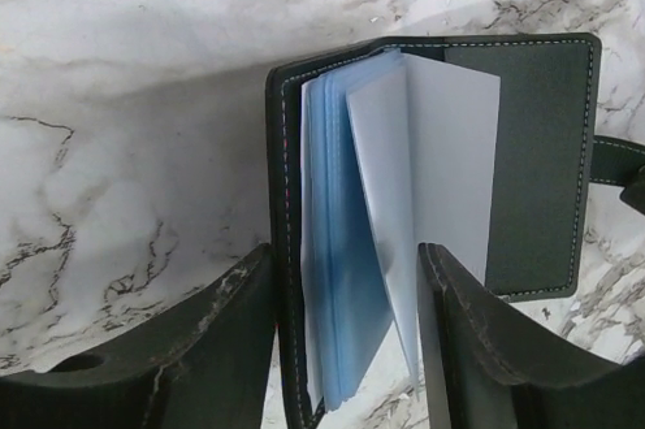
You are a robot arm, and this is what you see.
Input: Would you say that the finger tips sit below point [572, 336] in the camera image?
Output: no
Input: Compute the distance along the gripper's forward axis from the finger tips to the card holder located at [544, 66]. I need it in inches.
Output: 2.9 inches
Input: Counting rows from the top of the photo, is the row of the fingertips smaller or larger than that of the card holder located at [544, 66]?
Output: larger
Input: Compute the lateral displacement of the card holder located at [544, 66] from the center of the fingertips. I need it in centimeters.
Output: 6.5 centimeters right
